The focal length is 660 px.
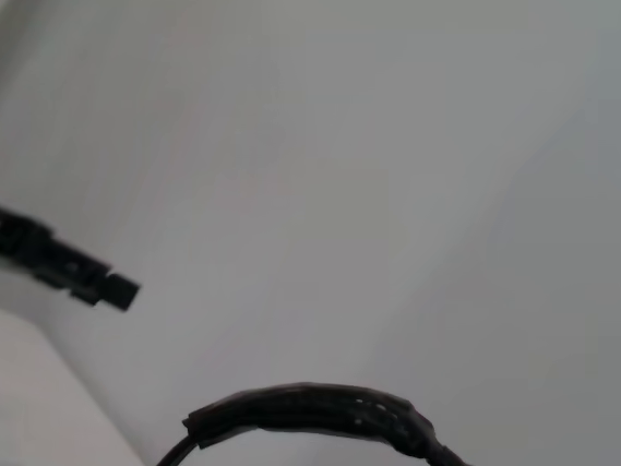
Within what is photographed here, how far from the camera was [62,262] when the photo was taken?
0.368 meters

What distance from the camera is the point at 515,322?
1.496 ft

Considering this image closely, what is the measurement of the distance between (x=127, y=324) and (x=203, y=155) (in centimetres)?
18.7

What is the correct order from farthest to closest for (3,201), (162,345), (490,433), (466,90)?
1. (3,201)
2. (162,345)
3. (466,90)
4. (490,433)

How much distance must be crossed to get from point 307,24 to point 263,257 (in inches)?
9.41

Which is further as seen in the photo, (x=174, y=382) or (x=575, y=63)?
(x=174, y=382)

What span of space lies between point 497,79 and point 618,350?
228 mm

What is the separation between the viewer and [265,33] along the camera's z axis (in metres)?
0.683

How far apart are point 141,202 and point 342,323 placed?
0.292 meters

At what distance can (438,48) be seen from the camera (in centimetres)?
56.2

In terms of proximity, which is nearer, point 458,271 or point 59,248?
point 59,248

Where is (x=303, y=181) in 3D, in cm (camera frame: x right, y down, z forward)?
(-0.6, -4.7, 60.0)

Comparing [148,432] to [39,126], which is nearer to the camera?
[148,432]

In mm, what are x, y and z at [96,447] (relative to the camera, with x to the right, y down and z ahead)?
(-187, 188, 591)

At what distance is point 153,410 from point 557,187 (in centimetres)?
40.4

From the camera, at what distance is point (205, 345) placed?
60.6 centimetres

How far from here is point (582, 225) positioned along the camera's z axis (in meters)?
0.450

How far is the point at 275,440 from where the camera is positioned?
52.7 cm

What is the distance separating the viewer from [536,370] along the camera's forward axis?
43.8 centimetres

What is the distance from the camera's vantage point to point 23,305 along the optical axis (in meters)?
0.772

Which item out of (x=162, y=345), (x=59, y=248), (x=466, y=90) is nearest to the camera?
(x=59, y=248)

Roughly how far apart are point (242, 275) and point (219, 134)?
160 mm

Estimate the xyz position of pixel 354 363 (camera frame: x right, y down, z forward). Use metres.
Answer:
(0.034, 0.102, 0.516)
